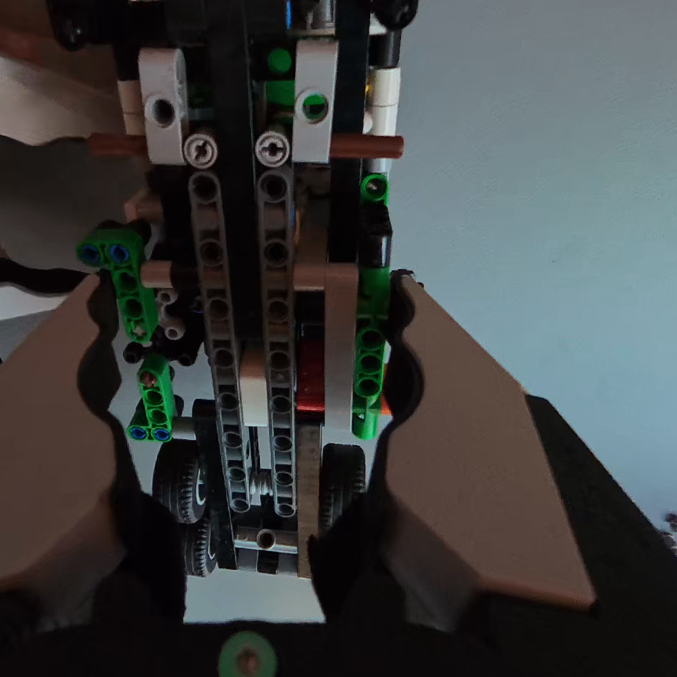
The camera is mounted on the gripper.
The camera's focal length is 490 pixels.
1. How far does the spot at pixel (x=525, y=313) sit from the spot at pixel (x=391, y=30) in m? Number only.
0.154
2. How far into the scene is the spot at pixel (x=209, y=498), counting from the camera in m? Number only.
0.166
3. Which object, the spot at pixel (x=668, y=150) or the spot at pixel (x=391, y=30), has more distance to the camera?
spot at pixel (x=668, y=150)
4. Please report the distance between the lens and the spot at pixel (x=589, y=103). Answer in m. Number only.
0.182
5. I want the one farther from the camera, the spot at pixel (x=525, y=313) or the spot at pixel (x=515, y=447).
spot at pixel (x=525, y=313)
